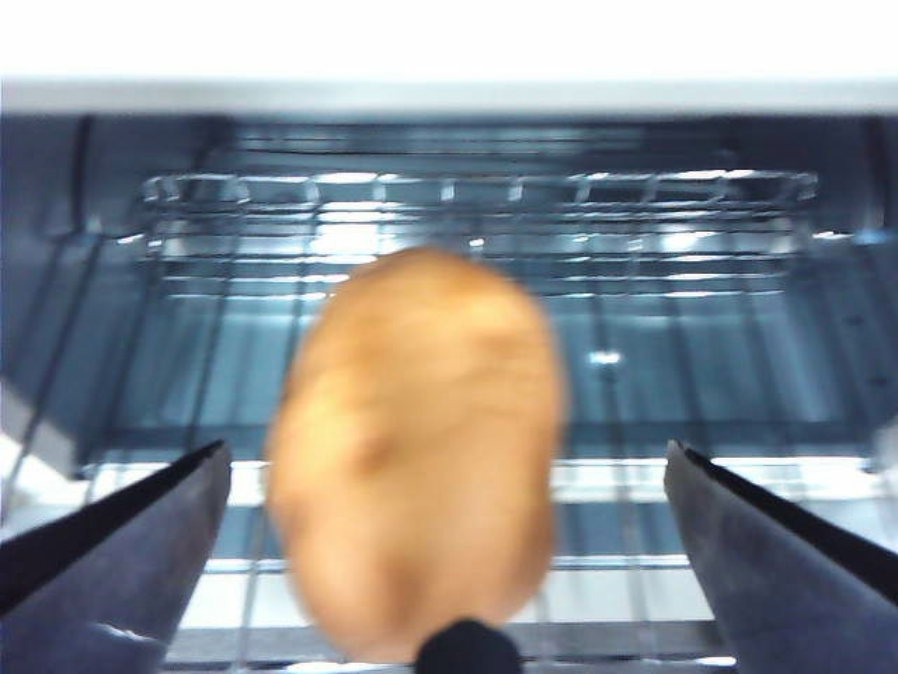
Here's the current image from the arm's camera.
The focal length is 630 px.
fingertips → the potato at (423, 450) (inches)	0.3
